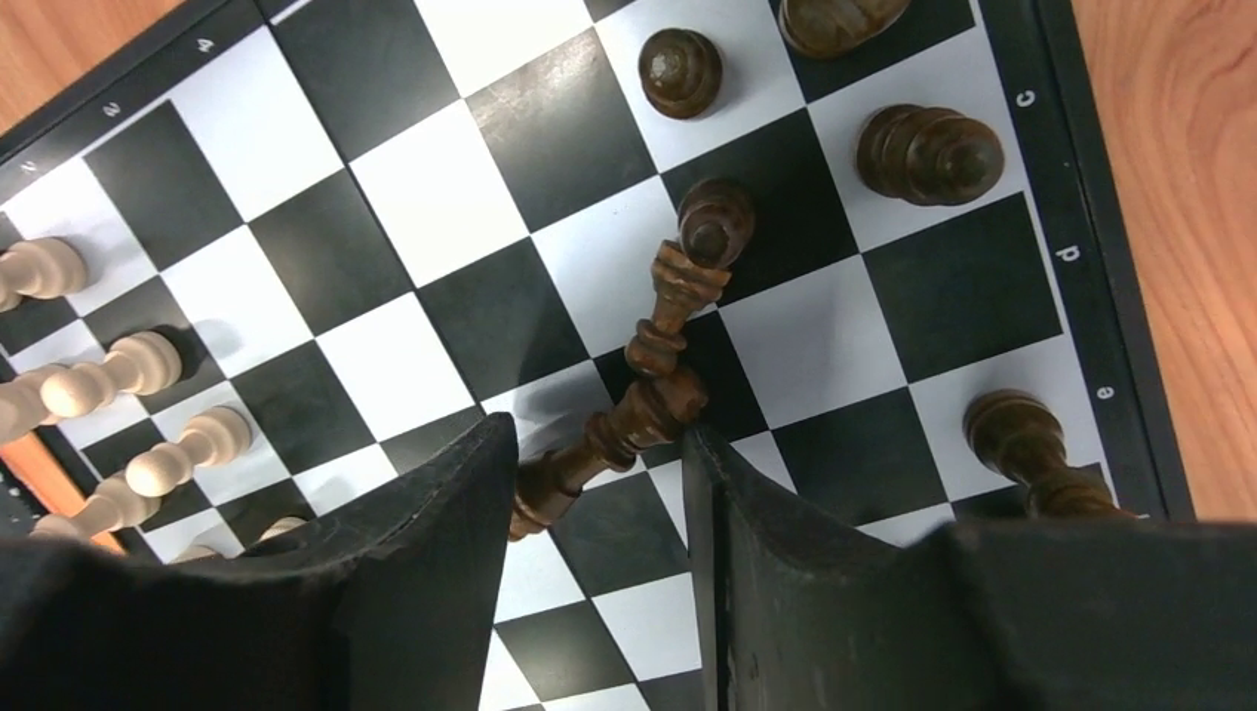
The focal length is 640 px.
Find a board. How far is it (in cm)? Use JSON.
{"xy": [445, 191], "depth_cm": 14.2}
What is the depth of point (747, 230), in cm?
12.1
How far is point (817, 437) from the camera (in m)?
0.147
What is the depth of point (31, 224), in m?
0.164
